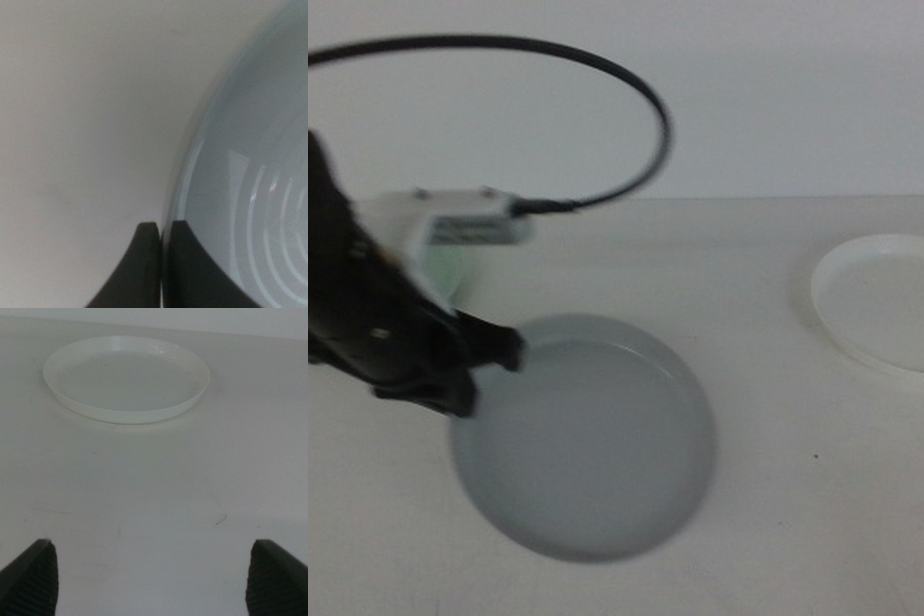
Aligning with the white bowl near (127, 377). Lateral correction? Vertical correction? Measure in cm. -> Correction is 1.8cm left and 0.5cm up.
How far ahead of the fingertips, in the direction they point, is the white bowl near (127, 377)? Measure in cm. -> 36.9cm more.
